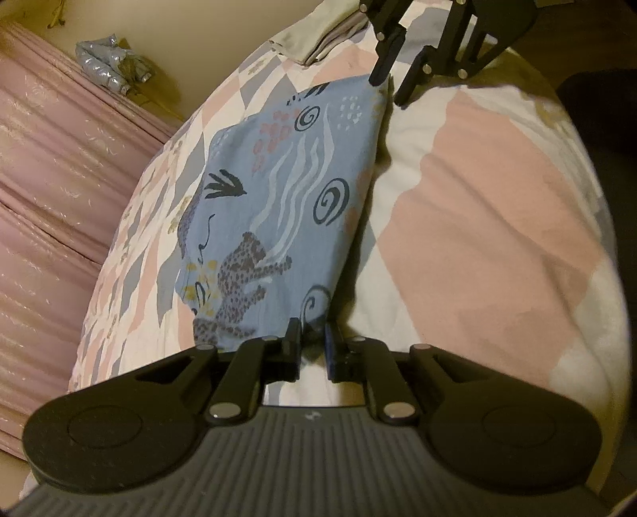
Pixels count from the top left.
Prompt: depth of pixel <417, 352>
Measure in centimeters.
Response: 8.6

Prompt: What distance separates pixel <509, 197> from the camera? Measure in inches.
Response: 4.5

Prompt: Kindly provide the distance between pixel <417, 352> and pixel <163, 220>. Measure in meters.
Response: 0.603

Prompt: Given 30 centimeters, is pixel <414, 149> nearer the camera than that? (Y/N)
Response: Y

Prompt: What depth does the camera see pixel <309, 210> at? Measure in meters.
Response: 0.189

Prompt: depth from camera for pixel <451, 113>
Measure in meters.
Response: 0.160

